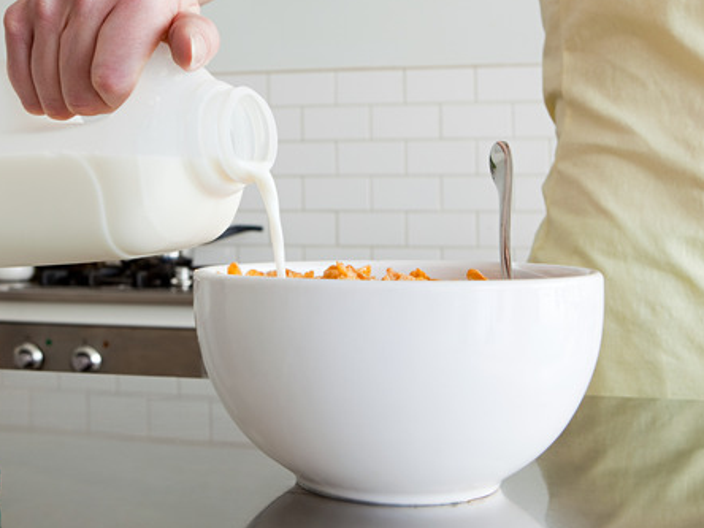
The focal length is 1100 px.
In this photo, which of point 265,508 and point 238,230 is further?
point 238,230

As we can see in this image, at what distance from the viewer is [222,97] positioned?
677mm

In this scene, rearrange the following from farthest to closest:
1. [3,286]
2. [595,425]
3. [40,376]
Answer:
[3,286]
[40,376]
[595,425]

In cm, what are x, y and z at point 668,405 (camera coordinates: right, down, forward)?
(22, 10, 79)

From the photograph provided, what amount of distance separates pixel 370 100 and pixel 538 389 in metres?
2.13

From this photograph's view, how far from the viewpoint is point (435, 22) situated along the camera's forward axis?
2531 mm

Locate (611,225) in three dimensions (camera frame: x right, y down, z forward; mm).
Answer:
(218, -32, 947)

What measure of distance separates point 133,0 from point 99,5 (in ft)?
0.07

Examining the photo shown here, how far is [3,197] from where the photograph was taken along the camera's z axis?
2.42ft

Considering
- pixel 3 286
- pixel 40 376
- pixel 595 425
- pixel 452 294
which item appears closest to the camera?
pixel 452 294

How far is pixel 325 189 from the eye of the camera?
8.54 ft

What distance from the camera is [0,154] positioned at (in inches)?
28.8

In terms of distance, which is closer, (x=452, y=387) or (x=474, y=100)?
(x=452, y=387)

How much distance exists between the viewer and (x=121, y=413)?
2.29ft

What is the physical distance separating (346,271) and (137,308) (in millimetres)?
1606

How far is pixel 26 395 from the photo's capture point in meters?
0.75

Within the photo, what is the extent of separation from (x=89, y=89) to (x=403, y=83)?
1989 mm

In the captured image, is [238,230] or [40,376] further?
[238,230]

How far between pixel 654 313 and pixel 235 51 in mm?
1862

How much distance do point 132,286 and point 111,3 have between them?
1746mm

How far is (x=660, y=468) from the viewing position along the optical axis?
58 centimetres

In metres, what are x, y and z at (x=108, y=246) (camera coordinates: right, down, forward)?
(-0.17, -0.01, 0.74)

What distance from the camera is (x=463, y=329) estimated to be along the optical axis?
464mm
